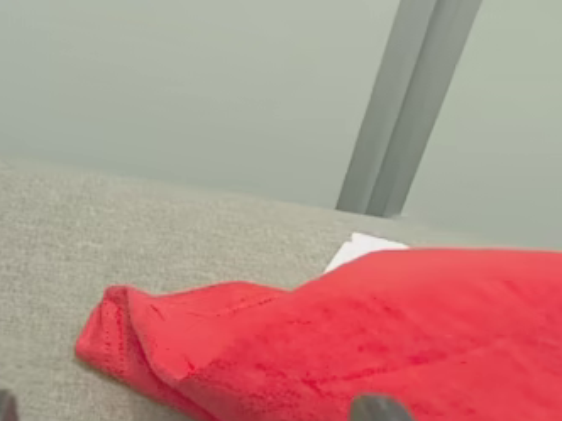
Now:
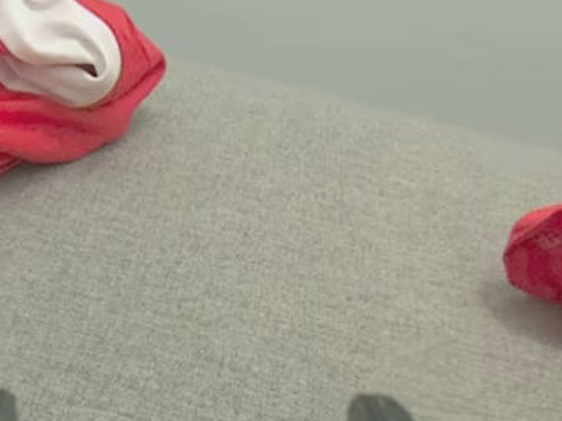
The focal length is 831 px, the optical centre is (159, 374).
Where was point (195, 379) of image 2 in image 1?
out of view
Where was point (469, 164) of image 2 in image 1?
[157, 221]
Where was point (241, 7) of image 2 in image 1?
out of view
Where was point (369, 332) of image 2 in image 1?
[35, 396]
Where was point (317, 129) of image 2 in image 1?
[10, 202]
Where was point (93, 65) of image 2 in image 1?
out of view
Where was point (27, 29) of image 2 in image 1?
out of view
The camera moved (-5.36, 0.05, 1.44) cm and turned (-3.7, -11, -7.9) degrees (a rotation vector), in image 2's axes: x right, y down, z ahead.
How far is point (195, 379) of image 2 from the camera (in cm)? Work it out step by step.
Same point in image 1: out of view, so can't triangulate
Estimated depth: about 23.4 cm
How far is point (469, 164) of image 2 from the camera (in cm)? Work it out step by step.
Same point in image 1: (157, 221)
Lens distortion: small
Corrected for the turn = (157, 221) rotated by (3.7, 11, 7.9) degrees = (345, 173)
Shift in x = 345 - 469 = -124 px
Pixels from centre = 345 - 159 = 186 px
Depth = (focal length * move right - pixels from centre * move ahead) / shift = (831 * (-5.36) - 186 * 1.44) / (-124) = (-4454.16 - 267.84) / (-124) = -4722 / (-124) = 38.1 cm
